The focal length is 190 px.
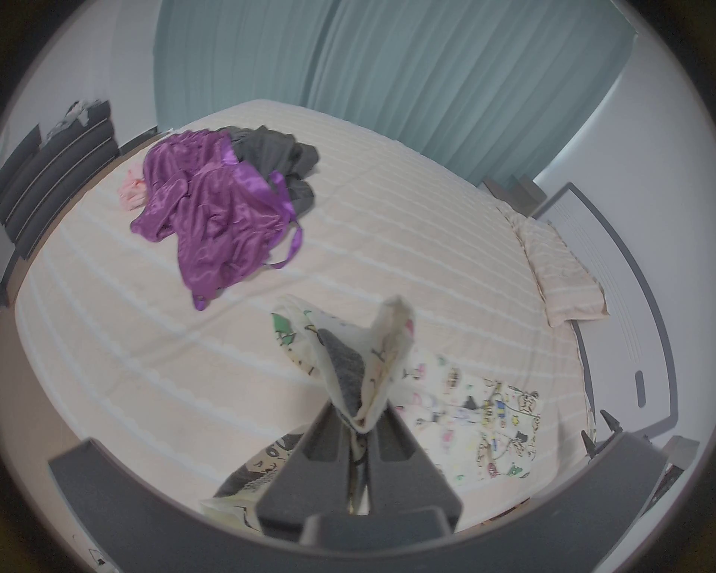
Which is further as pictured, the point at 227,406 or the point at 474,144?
the point at 474,144

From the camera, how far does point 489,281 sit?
1.622 ft

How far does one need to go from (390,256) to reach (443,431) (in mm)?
333

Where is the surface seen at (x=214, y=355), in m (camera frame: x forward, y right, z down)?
(0.207, -0.185, 0.089)

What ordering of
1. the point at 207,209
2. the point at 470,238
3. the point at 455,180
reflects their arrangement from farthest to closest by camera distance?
the point at 455,180
the point at 470,238
the point at 207,209

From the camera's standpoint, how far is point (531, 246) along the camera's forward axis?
71.8cm

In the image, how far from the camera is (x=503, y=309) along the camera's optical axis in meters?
0.45

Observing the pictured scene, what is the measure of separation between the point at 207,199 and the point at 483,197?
1.27 meters

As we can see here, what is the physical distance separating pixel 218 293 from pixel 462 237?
648 mm

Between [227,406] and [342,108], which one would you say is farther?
[342,108]

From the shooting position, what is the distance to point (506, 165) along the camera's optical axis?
1.12 metres

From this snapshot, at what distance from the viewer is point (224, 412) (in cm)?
17.8

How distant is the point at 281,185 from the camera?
321 millimetres

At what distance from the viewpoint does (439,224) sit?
0.55 m

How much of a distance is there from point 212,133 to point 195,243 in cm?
32.9

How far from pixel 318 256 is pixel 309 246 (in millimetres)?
26

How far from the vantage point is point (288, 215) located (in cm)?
31.3

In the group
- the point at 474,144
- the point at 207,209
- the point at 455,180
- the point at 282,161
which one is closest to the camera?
the point at 207,209

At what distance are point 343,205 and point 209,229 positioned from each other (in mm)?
290

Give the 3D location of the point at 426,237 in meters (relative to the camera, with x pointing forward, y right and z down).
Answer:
(0.486, 0.185, -0.130)

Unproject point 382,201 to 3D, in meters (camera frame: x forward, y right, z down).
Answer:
(0.506, 0.071, -0.235)

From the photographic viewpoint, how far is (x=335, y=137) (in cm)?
68.7

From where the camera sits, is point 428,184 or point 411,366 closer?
point 411,366
